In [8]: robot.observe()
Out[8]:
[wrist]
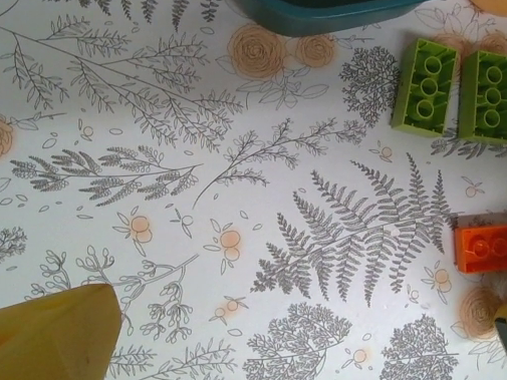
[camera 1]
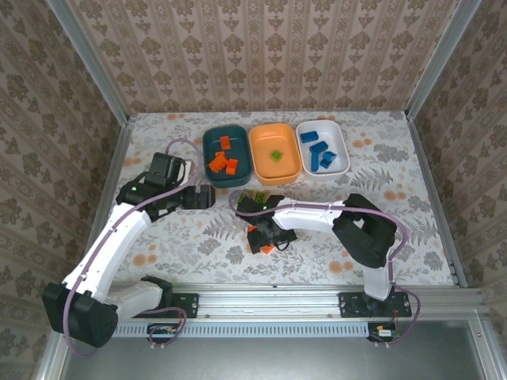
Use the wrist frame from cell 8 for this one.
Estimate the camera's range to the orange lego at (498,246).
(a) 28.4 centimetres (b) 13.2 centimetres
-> a
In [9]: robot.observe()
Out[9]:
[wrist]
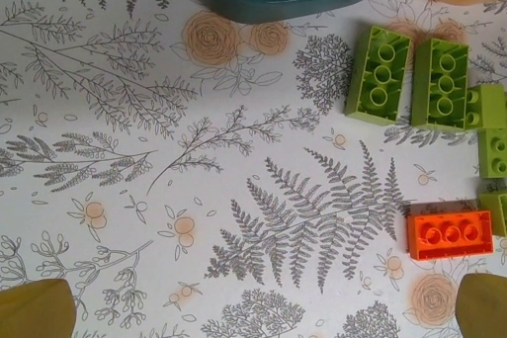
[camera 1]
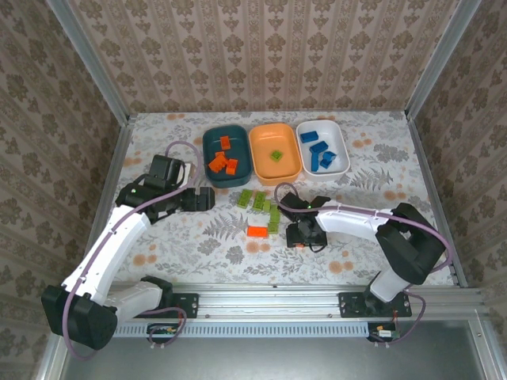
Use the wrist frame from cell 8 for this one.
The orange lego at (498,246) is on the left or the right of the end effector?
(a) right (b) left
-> a
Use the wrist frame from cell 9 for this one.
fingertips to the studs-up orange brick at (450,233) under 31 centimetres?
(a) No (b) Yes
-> b
